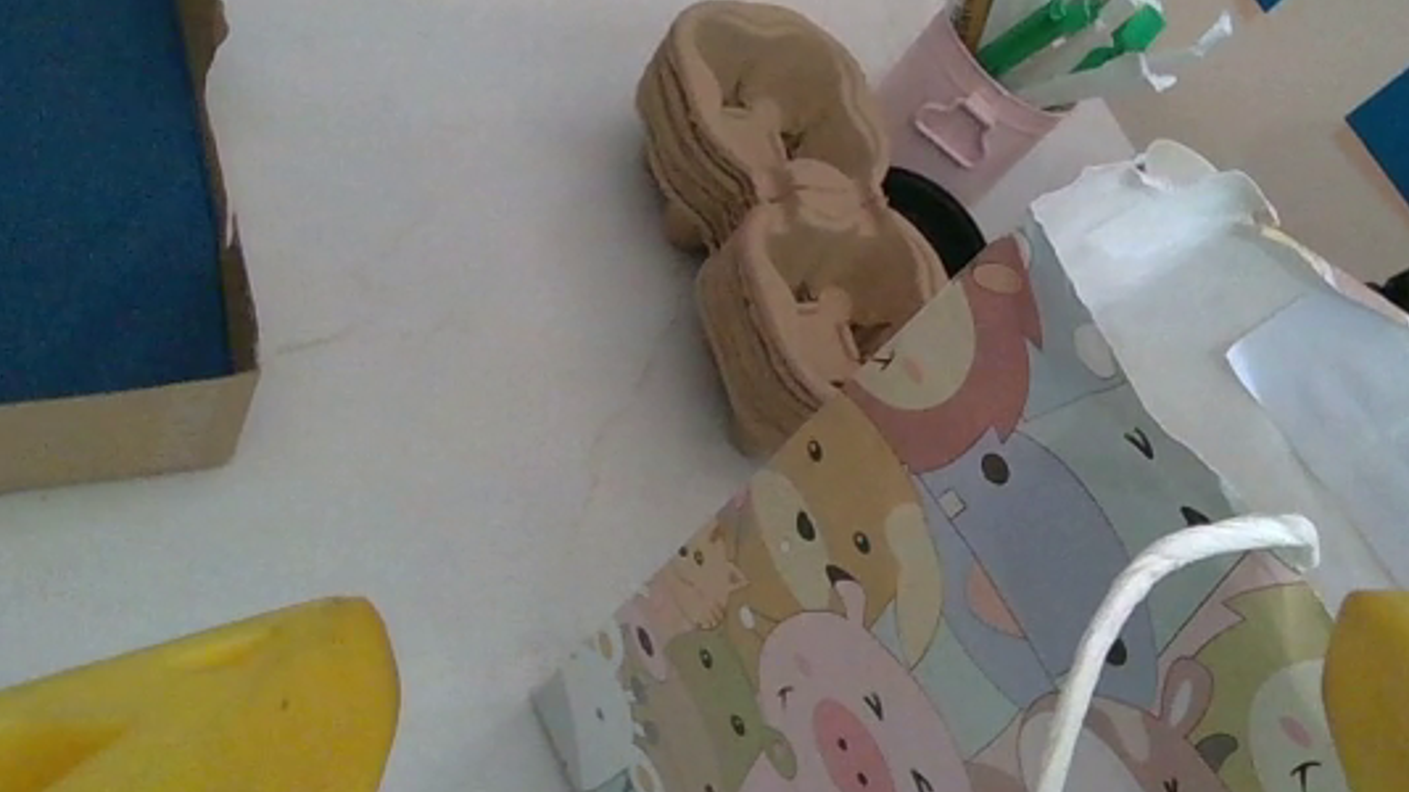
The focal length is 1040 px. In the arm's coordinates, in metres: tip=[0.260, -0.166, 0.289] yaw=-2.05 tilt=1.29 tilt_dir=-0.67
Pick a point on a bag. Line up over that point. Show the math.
Bag: at (972, 505)
Where the gripper would land: below the picture
Gap right in the picture ≈ 0.061 m
Gap up in the picture ≈ 0.063 m
Picture right, in the arm's axes = (cos(yaw), sin(yaw)) = (cos(-2.05), sin(-2.05)) = (-0.461, -0.887)
Picture up, in the arm's axes = (-sin(yaw), cos(yaw)) = (0.887, -0.461)
Move = gap right × picture right + gap up × picture up = 0.061 × (-0.461, -0.887) + 0.063 × (0.887, -0.461) = (0.028, -0.083) m
Goal = tip + move = (0.260, -0.166) + (0.028, -0.083) = (0.288, -0.249) m
Length of the move = √(0.028² + (-0.083)²) = 0.088 m
Lined up to begin with (within 0.02 m)? 0.088 ≥ 0.02, so no
